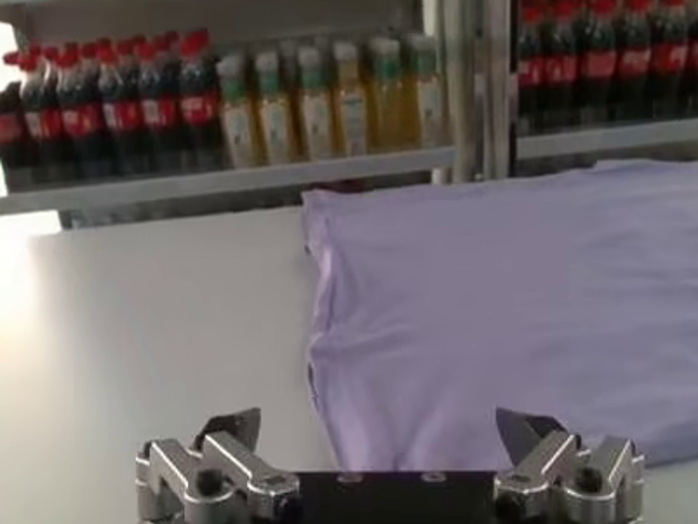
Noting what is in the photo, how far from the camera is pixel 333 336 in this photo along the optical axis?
0.345 meters

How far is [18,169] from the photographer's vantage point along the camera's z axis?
107.9 centimetres

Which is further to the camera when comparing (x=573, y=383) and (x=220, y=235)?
(x=220, y=235)

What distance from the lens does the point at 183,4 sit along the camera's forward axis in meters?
1.306

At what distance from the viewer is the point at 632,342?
31.3cm

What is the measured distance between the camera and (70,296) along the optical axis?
0.430 meters

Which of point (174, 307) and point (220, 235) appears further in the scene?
point (220, 235)

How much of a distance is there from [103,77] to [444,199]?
76.2 centimetres

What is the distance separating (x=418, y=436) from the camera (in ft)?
0.846

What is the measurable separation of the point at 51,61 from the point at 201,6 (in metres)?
0.388

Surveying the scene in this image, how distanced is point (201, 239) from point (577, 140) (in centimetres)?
85.0

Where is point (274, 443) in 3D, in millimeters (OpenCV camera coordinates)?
(-35, 84, 263)

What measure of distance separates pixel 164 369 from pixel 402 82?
2.929 feet

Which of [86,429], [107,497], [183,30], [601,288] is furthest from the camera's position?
[183,30]

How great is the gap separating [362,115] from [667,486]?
944mm

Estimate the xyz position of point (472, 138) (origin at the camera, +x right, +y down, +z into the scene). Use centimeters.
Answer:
(23.0, -22.9, 107.8)

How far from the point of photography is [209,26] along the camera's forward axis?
1.341 meters

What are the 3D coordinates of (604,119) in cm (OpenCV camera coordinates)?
(50.4, -28.0, 113.8)

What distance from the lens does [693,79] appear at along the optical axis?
112.6cm

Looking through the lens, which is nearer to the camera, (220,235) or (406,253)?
(406,253)

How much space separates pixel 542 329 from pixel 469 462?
0.376 feet

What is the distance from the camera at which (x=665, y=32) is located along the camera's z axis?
108.9cm

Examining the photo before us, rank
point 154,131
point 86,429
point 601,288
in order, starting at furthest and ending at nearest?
point 154,131 → point 601,288 → point 86,429
